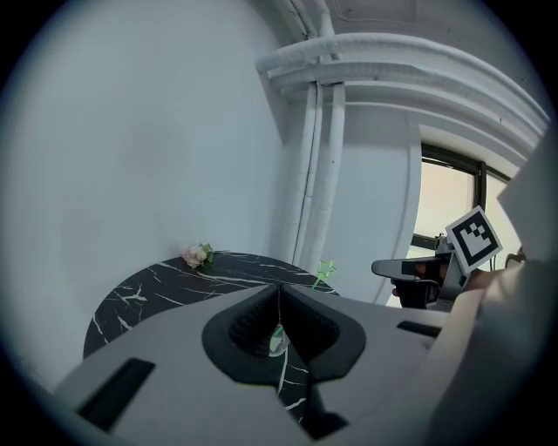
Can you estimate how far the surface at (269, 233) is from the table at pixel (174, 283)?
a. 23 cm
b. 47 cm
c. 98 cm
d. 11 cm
c. 98 cm
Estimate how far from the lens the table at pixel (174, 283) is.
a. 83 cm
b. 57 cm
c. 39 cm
c. 39 cm
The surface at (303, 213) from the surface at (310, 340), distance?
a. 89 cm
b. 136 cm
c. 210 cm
a. 89 cm
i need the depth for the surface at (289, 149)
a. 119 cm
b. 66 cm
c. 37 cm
a. 119 cm
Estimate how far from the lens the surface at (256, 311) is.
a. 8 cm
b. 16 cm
a. 8 cm
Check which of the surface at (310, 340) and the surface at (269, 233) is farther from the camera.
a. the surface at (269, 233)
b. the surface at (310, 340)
a. the surface at (269, 233)
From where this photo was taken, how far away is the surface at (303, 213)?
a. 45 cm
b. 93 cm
b. 93 cm
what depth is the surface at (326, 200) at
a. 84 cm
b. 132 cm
a. 84 cm
